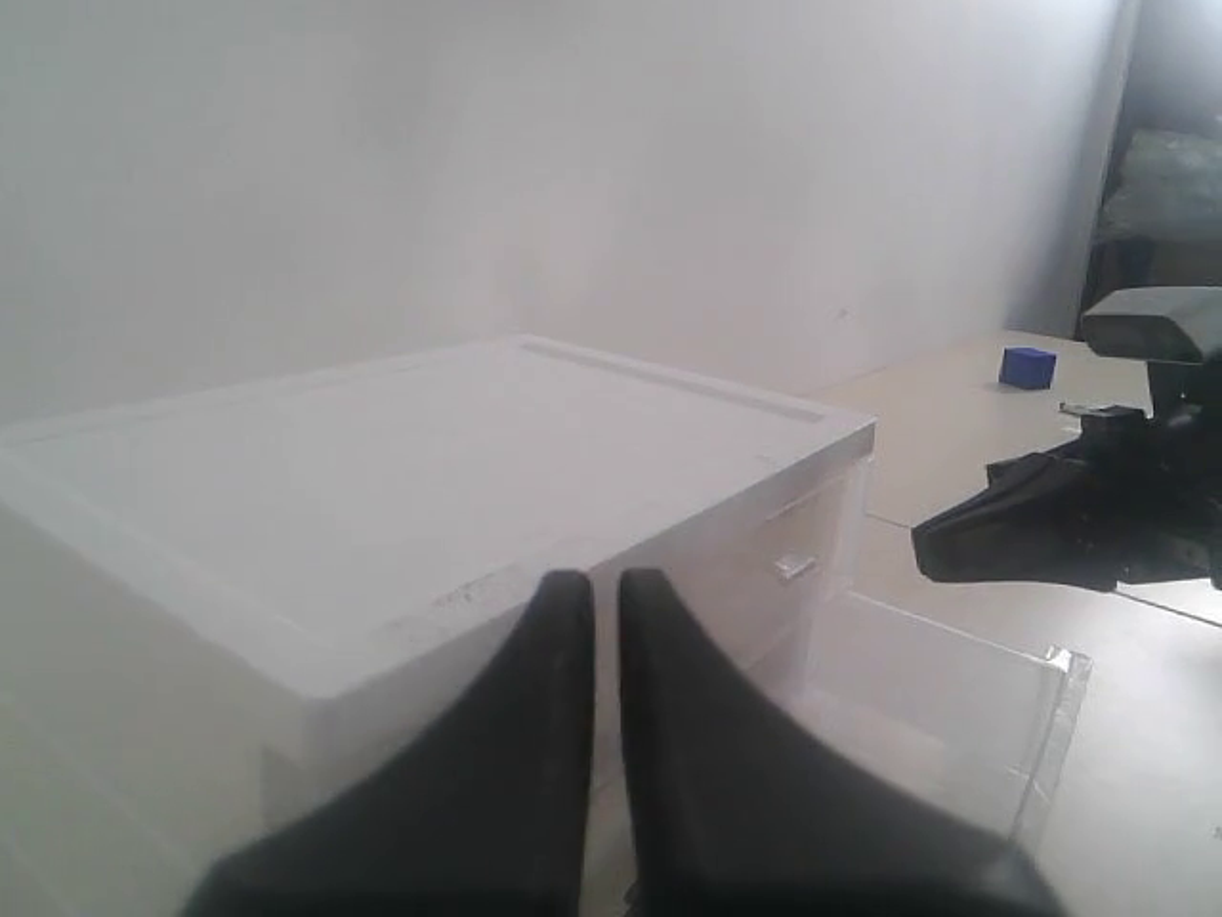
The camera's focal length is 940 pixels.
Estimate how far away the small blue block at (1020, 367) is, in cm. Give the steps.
True size ≈ 7.9 cm
Edge pixels: (1001, 365), (1054, 372)
Size in the image = √((1054 − 1001)² + (372 − 365)²) = 53 px
Depth = focal length × true size / size in the image = 940 × 7.9 / 53 = 140.1 cm
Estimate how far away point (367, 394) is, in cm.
48.4
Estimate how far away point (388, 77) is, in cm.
63.2
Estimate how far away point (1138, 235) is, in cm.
220.6
